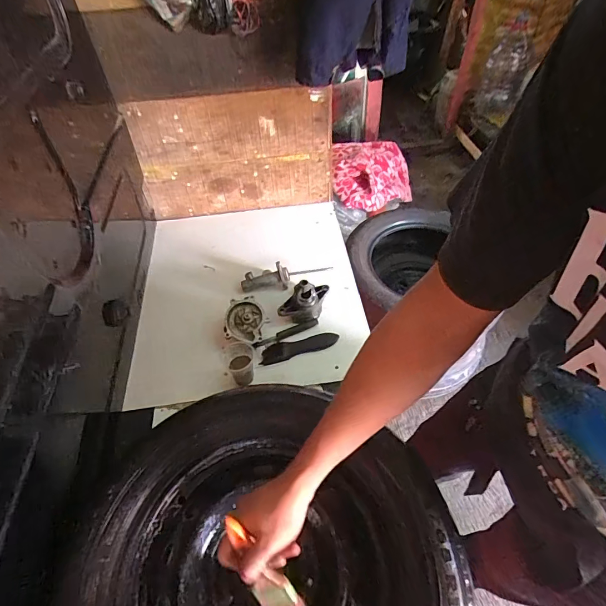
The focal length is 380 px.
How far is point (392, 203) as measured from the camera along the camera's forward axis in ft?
6.709

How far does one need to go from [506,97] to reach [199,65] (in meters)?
1.731

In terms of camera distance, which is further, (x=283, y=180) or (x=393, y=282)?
(x=393, y=282)

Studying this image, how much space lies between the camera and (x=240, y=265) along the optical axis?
1062 millimetres

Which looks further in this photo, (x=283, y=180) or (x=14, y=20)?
(x=283, y=180)

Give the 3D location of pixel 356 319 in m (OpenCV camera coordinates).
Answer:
(0.129, 0.040, 0.927)

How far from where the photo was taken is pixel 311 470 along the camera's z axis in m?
0.451

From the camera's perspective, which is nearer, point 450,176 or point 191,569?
point 191,569

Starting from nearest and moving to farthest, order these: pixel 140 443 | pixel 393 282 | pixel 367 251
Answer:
pixel 140 443 → pixel 367 251 → pixel 393 282

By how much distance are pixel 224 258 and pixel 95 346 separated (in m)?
0.417

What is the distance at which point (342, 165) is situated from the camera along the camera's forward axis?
1893 millimetres

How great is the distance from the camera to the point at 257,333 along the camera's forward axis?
87.3 centimetres

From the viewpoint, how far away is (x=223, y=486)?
2.003ft

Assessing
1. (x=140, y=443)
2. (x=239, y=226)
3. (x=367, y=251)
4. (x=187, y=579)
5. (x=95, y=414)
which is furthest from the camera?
(x=367, y=251)

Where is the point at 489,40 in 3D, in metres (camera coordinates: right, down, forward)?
(0.946, -1.332, 1.941)

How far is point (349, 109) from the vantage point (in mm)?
2252

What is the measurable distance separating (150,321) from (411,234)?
1.043 m

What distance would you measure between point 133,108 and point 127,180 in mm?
194

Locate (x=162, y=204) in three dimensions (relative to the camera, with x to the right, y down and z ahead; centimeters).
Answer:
(-42.1, -29.4, 114.8)

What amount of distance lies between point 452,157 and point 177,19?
6.429 ft

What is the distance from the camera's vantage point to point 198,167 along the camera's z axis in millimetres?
1079

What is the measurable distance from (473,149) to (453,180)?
0.669 feet

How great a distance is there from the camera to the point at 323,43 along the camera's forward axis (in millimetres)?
950
